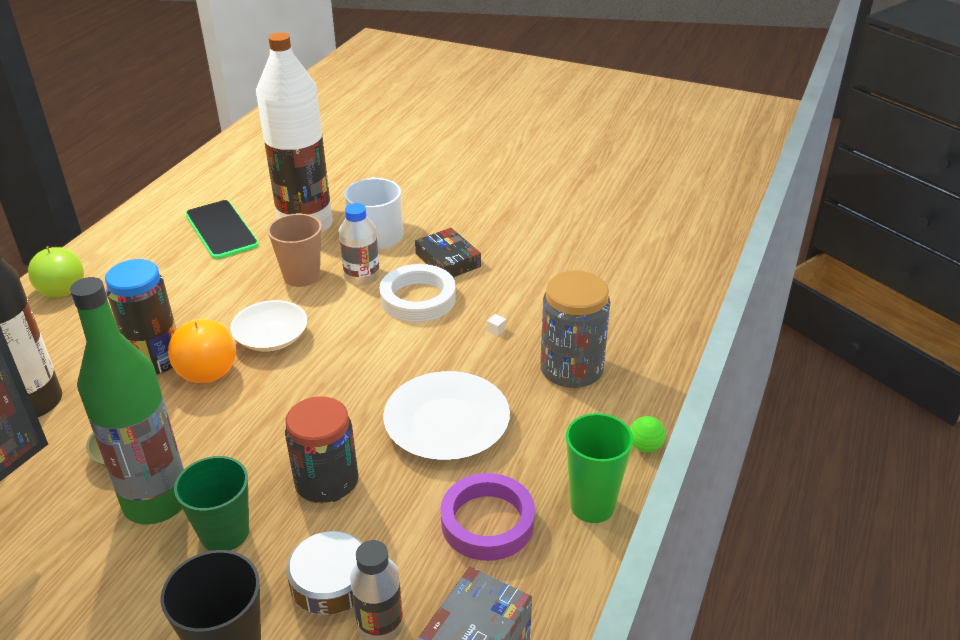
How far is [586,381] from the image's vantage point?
1.219m

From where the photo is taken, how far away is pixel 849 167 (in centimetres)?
226.2

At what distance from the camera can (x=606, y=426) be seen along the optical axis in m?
1.038

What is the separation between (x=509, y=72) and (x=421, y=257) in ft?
2.302

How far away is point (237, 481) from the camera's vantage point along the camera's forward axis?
1034 mm

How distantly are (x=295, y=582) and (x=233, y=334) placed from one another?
430 mm

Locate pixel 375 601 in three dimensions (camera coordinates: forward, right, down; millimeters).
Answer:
(896, -98, 265)

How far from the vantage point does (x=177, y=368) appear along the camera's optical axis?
47.44 inches

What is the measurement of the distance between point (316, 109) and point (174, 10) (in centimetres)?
318.3

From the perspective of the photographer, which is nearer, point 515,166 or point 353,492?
point 353,492

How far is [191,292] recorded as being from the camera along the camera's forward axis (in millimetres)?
1397

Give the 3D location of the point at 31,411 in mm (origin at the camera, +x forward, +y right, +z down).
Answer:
(993, -468, 95)

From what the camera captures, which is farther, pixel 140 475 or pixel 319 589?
pixel 140 475

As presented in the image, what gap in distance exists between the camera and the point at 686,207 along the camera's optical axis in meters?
1.573

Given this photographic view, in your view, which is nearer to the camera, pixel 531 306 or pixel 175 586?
pixel 175 586

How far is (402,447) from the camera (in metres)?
1.123

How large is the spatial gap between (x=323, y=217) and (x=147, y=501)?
1.983 ft
